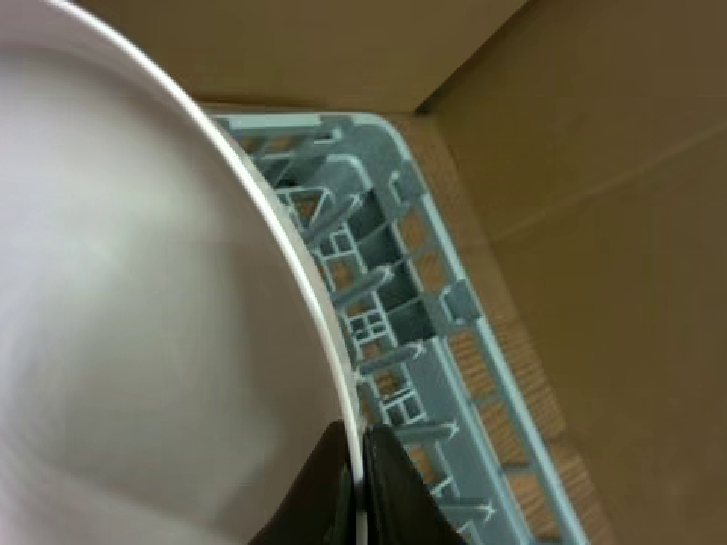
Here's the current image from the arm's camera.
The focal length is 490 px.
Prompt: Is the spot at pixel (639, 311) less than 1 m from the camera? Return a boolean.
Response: True

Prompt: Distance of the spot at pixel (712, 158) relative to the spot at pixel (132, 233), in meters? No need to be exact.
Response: Measured point to point, the spot at pixel (132, 233) and the spot at pixel (712, 158) are 0.43 m apart.

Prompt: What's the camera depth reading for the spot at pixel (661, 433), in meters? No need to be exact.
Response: The camera is separated from the spot at pixel (661, 433) by 0.44 m.

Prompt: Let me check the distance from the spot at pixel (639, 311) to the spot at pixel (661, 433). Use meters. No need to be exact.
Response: Measured point to point, the spot at pixel (639, 311) and the spot at pixel (661, 433) are 0.11 m apart.

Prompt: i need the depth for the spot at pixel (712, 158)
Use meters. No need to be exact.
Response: The spot at pixel (712, 158) lies at roughly 0.38 m from the camera.

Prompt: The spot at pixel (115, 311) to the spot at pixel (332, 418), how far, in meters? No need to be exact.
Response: The direct distance between the spot at pixel (115, 311) and the spot at pixel (332, 418) works out to 0.06 m.

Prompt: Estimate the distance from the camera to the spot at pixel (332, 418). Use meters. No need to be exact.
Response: The spot at pixel (332, 418) has a depth from the camera of 0.10 m.

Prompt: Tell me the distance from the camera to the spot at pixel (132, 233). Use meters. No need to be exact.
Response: The depth of the spot at pixel (132, 233) is 0.10 m.

